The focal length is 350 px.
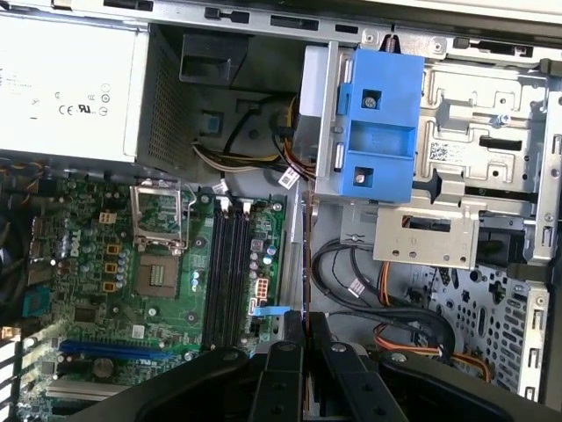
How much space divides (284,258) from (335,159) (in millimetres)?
176

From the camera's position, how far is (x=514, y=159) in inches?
8.01

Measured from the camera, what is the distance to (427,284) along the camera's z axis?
1.150 feet

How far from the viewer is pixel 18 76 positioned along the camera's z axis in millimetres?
199

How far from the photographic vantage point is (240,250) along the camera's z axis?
1.107 ft

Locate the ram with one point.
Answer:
[305,255]

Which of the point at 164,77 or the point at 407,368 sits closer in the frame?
the point at 407,368

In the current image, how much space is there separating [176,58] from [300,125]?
0.11 meters

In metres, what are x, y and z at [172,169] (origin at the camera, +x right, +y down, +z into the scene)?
(-0.086, -0.036, 0.274)

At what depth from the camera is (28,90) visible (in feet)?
0.65

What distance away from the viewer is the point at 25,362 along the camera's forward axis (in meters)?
0.34

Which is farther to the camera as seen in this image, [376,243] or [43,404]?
[43,404]

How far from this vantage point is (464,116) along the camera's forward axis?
0.20 m

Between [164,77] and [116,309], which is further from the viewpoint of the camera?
[116,309]

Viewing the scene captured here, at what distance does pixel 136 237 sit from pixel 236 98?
0.17m

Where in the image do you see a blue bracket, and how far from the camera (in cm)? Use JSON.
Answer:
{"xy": [378, 133], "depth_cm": 19.8}

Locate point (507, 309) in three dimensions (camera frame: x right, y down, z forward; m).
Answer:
(0.147, 0.061, 0.224)

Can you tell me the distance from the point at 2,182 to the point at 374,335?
349 mm

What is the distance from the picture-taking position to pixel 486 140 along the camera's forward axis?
20.2 cm
